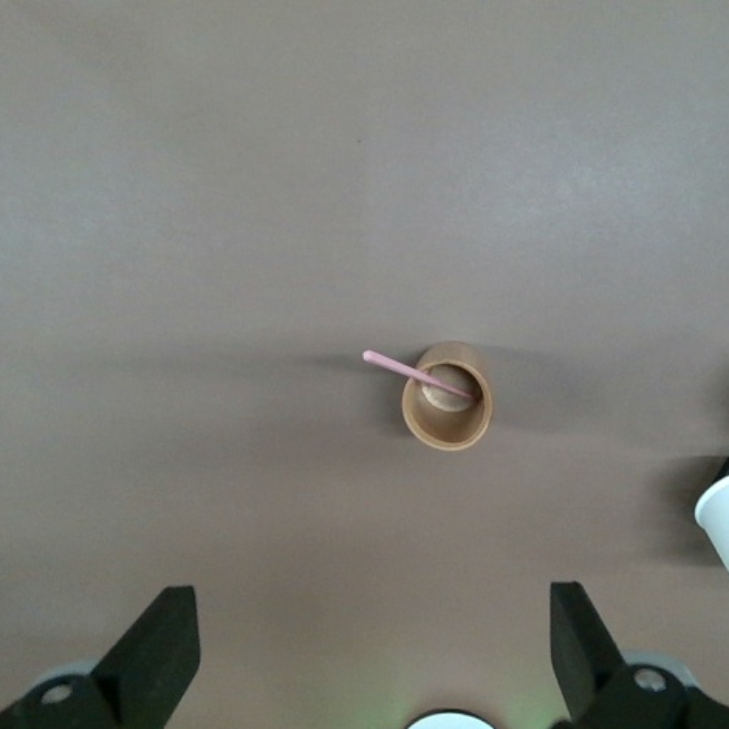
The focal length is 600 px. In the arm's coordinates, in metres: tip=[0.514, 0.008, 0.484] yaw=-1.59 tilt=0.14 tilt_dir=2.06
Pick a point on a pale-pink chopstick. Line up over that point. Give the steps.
Pale-pink chopstick: pixel (418, 375)
Where the gripper would land: (452, 360)
Gap right in the picture ≈ -0.027 m
Gap up in the picture ≈ -0.008 m
Picture right, in the arm's axes = (cos(yaw), sin(yaw)) = (cos(-1.59), sin(-1.59)) = (-0.019, -1.000)
Picture up, in the arm's axes = (-sin(yaw), cos(yaw)) = (1.000, -0.019)
Move = gap right × picture right + gap up × picture up = -0.027 × (-0.019, -1.000) + (-0.008) × (1.000, -0.019) = (-0.007, 0.027) m
New position = tip + move = (0.514, 0.008) + (-0.007, 0.027) = (0.507, 0.035) m
Length of the move = √((-0.007)² + 0.027²) = 0.028 m
Lined up before moving (within 0.02 m)? 0.028 ≥ 0.02, so no
